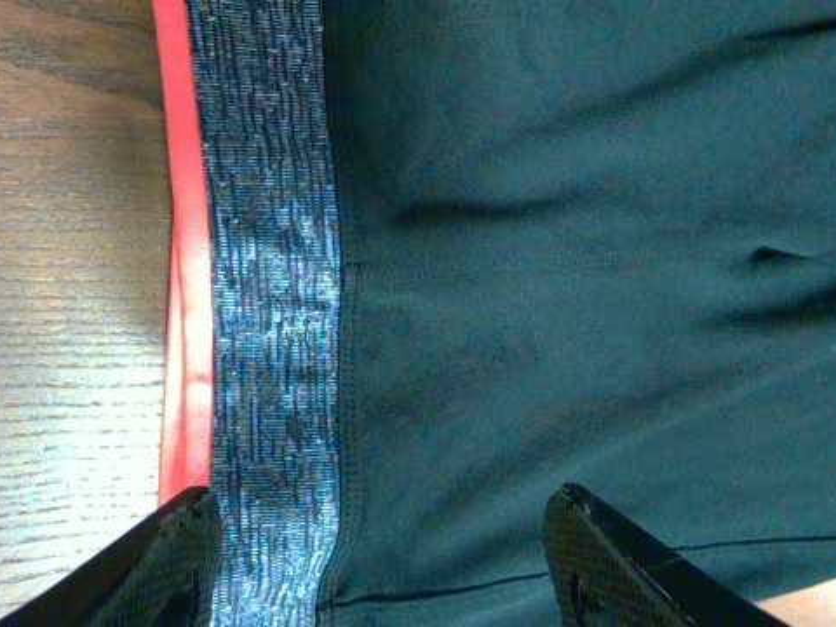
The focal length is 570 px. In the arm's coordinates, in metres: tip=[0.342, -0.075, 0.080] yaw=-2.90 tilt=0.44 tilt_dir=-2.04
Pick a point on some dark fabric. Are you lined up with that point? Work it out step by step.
Dark fabric: at (638, 173)
Going straight down, the gripper lands at: (301, 387)
Offset right in the picture ~ 0.122 m
Offset up in the picture ~ 0.071 m
Picture right, in the arm's axes = (cos(yaw), sin(yaw)) = (cos(-2.90), sin(-2.90)) = (-0.971, -0.239)
Picture up, in the arm's axes = (-sin(yaw), cos(yaw)) = (0.239, -0.971)
Move = offset right * picture right + offset up * picture up = 0.122 * (-0.971, -0.239) + 0.071 * (0.239, -0.971) = (-0.101, -0.098) m
Goal = tip + move = (0.342, -0.075) + (-0.101, -0.098) = (0.241, -0.173) m
Length of the move = sqrt((-0.101)**2 + (-0.098)**2) = 0.141 m
Lined up (within 0.02 m)? 0.141 >= 0.02, so no
